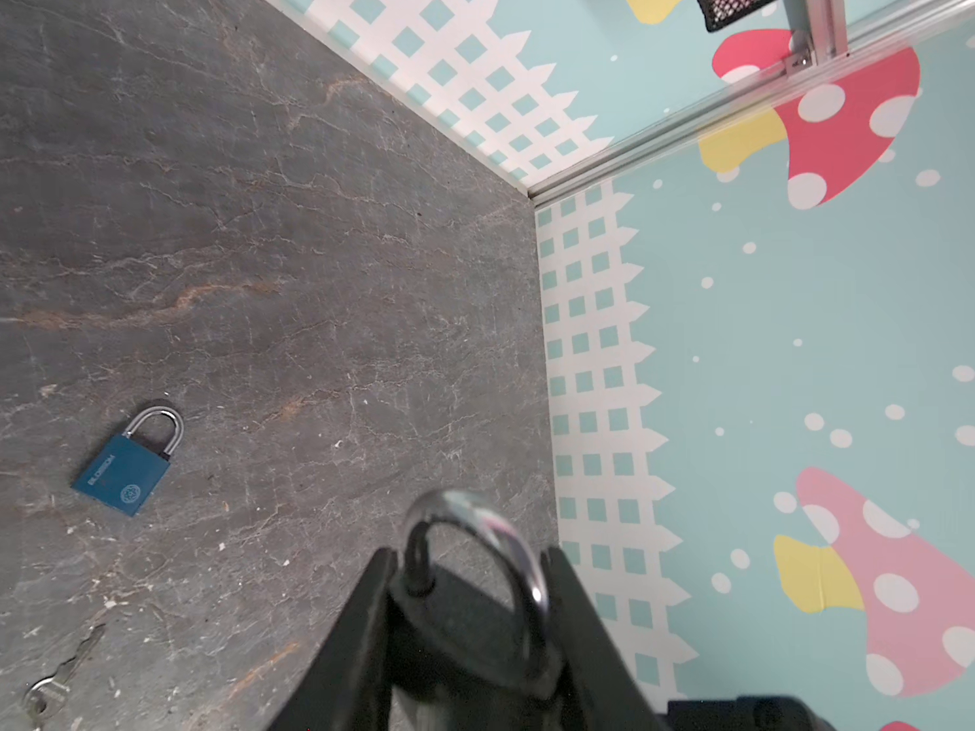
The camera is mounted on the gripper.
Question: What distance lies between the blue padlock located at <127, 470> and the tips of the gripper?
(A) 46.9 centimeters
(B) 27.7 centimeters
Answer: (B)

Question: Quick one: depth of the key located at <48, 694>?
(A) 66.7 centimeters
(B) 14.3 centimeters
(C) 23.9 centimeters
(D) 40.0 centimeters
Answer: (C)

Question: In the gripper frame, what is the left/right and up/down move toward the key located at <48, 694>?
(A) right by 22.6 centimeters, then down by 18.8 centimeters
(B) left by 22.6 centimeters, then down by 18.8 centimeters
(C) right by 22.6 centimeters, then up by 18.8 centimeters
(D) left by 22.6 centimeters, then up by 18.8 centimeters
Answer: (B)

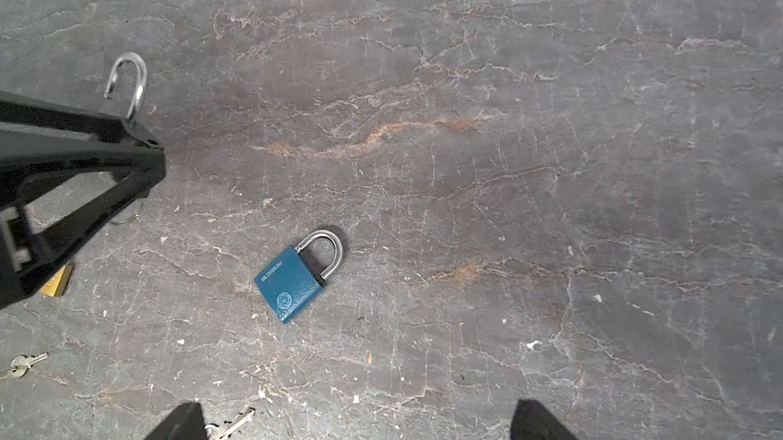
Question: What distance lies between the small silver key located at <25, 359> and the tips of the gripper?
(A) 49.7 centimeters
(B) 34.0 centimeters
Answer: (B)

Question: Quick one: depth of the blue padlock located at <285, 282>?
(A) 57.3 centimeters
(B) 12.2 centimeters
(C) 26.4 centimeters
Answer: (C)

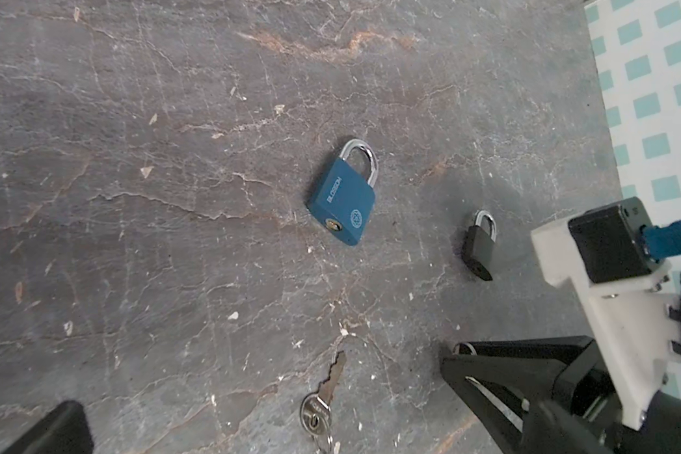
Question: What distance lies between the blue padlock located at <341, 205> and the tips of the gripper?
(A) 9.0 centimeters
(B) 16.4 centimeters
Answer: (B)

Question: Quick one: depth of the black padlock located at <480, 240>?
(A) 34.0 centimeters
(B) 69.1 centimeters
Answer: (A)

